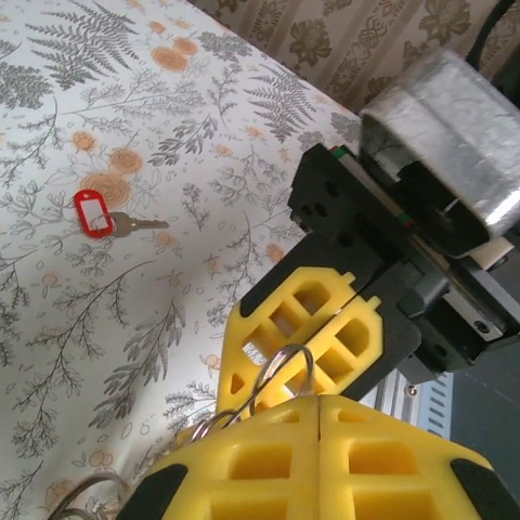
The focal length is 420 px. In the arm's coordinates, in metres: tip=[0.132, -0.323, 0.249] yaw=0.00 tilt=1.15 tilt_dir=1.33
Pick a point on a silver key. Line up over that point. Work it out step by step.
Silver key: pixel (125, 224)
Spot straight below the gripper: (146, 517)
Gap right in the image ~ -0.064 m
Gap up in the image ~ 0.209 m
Image right, in the arm's axes = (cos(yaw), sin(yaw)) = (cos(0.00), sin(0.00)) = (1.000, 0.000)
Image up, in the arm's axes = (-sin(yaw), cos(yaw)) = (0.000, 1.000)
Move = gap right * image right + gap up * image up = -0.064 * (1.000, 0.000) + 0.209 * (0.000, 1.000) = (-0.064, 0.209) m
New position = tip + move = (0.132, -0.323) + (-0.064, 0.209) = (0.068, -0.114) m
Length of the move = sqrt((-0.064)**2 + 0.209**2) = 0.219 m
Lined up before moving (within 0.02 m)? 0.219 >= 0.02, so no
